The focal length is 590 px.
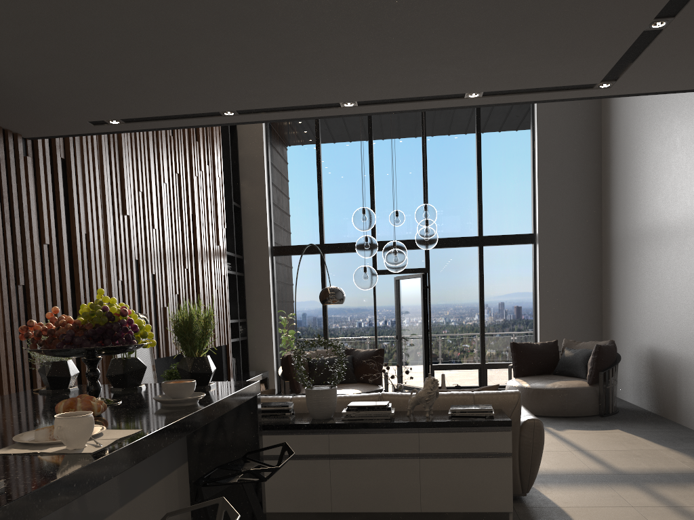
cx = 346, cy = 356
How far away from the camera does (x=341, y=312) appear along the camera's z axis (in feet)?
32.5

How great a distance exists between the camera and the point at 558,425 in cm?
684

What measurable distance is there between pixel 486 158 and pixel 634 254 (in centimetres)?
288

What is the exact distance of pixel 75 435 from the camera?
1205 mm

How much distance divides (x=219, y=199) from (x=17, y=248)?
4482mm

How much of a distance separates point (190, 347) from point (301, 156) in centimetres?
830

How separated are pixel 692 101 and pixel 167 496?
261 inches

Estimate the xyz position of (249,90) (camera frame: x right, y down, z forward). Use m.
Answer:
(-0.54, -1.47, 3.27)

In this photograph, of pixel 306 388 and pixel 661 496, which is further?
pixel 661 496

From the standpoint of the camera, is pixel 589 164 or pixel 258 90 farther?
pixel 589 164

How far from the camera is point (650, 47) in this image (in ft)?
9.55

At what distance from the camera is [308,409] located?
13.0 feet

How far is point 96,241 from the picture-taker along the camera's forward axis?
189 inches

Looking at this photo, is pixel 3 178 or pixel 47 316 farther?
pixel 3 178

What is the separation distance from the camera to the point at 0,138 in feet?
12.2

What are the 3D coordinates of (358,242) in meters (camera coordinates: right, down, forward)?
(0.12, -1.20, 6.23)

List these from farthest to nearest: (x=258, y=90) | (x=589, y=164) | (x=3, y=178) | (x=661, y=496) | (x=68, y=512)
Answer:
(x=589, y=164) > (x=661, y=496) > (x=3, y=178) > (x=258, y=90) > (x=68, y=512)

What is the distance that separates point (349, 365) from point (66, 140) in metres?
4.62

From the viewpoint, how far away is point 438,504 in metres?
3.77

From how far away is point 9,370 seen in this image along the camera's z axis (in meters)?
3.73

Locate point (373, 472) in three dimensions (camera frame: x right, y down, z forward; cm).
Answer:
(17, 74, 380)

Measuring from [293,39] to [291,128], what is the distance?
748 cm

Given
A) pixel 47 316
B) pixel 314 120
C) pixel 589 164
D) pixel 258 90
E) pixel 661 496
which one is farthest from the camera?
pixel 314 120
